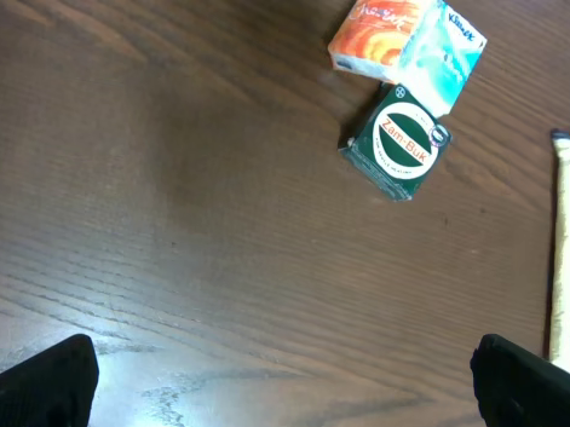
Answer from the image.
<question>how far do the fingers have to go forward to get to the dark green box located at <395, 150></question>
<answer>About 20.7 centimetres.</answer>
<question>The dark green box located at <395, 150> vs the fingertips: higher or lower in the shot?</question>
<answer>Higher.</answer>
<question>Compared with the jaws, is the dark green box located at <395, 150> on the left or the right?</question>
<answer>Right.</answer>
